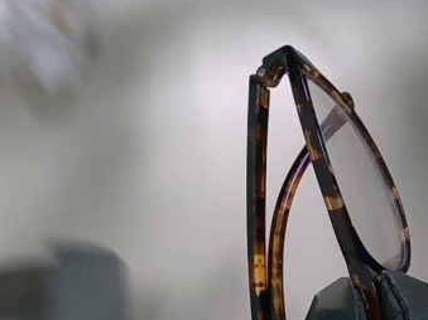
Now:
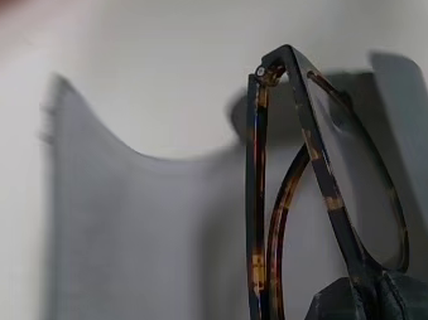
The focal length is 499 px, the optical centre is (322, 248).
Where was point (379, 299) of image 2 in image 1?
on the gripper
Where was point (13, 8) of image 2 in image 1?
out of view
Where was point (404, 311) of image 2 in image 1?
on the gripper
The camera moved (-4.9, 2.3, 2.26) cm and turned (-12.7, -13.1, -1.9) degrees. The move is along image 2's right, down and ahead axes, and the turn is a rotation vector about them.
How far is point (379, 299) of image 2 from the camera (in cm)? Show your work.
In image 1: it moves with the camera, so can't triangulate
Depth by eye ≈ 8.3 cm
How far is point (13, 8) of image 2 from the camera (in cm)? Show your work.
In image 1: out of view, so can't triangulate
Depth by eye ≈ 21.5 cm
